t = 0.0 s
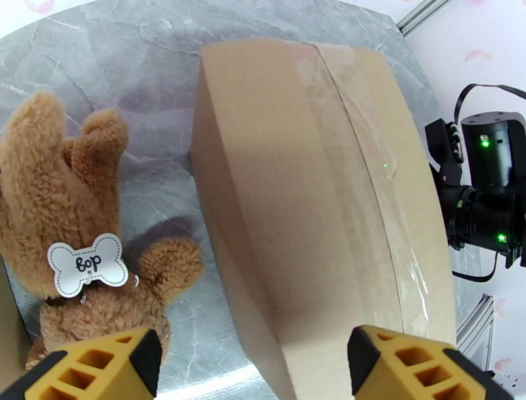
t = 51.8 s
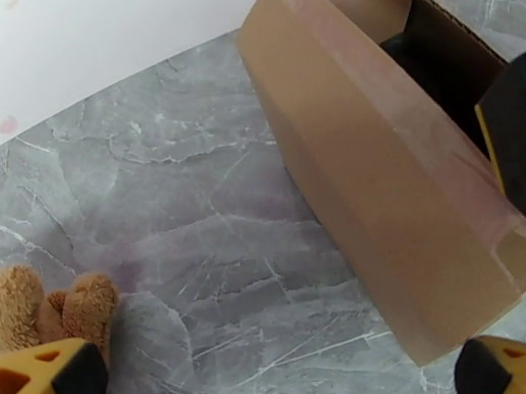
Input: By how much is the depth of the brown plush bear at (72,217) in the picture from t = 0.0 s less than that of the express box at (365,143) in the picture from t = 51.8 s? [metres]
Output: 0.064 meters.
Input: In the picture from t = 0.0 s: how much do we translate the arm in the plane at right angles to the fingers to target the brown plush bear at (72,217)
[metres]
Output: Left 0.114 meters, up 0.014 meters.
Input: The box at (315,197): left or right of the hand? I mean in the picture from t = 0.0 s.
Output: Right.
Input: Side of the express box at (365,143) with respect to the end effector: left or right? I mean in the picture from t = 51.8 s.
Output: Right.
